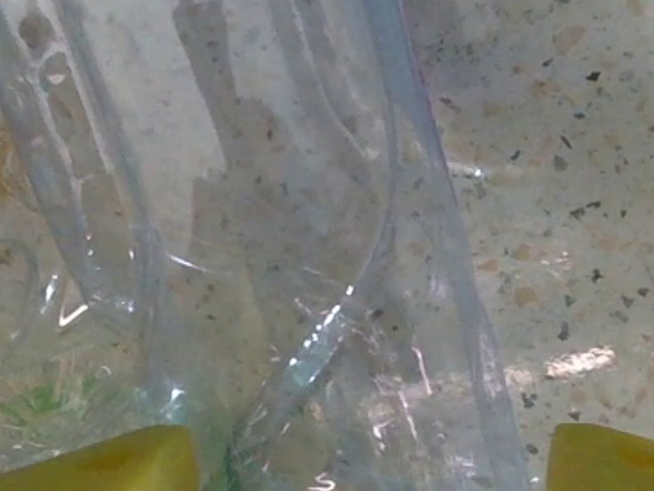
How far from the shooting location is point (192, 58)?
0.427ft

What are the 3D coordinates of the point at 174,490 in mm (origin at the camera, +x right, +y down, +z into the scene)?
(-18, 29, 85)

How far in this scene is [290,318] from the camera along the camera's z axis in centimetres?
14.6

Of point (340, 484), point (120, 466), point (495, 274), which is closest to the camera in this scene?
point (120, 466)

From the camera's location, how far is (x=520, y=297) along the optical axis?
0.426 feet

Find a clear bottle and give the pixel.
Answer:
(304, 211)

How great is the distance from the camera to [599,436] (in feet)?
0.275

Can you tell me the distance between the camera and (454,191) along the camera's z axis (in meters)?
0.126

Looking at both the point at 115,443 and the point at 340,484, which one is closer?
the point at 115,443

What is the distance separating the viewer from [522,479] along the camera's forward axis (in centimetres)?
14.6

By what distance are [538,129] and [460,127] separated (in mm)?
13

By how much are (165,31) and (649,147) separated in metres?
0.089

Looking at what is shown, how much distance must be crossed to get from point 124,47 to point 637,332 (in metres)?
0.110

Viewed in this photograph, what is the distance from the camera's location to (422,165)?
125mm

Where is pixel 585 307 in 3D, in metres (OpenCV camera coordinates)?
(0.047, 0.011, 0.127)

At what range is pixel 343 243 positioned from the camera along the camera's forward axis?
0.136 metres

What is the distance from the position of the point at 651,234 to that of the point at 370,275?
52 millimetres

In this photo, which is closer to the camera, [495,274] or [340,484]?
[495,274]
